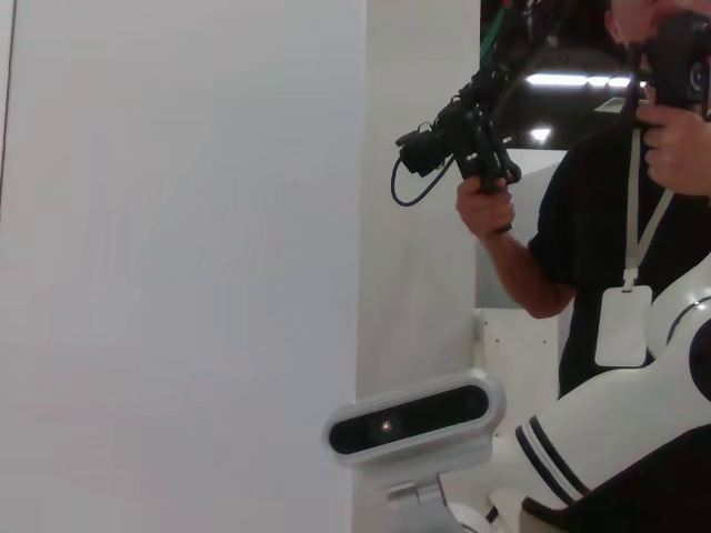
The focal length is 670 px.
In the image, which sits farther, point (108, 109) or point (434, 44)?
point (434, 44)

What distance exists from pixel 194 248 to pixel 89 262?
0.102 meters

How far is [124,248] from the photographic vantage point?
684 millimetres

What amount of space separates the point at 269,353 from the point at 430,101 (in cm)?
138.0

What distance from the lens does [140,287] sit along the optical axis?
0.684 m

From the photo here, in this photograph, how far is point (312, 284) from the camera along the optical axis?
2.372ft

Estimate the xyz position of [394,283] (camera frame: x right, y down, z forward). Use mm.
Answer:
(125, 38, 1806)

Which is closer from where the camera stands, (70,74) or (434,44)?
(70,74)

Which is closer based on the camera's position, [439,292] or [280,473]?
[280,473]

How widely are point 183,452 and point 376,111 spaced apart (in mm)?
1372

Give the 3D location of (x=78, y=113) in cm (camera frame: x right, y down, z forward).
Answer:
(-27.1, -15.7, 68.6)

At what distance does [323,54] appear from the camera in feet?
2.466

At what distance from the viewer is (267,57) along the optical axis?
73.6 centimetres

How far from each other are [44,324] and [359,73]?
0.421 meters

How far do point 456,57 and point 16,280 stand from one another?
5.151 ft

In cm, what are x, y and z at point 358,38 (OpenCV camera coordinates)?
(1.1, -25.9, 76.2)

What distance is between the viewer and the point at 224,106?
72.1cm

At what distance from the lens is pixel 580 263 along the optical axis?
34.55 inches

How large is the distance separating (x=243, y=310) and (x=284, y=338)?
0.170 ft

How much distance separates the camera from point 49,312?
662 mm

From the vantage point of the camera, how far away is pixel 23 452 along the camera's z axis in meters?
0.646
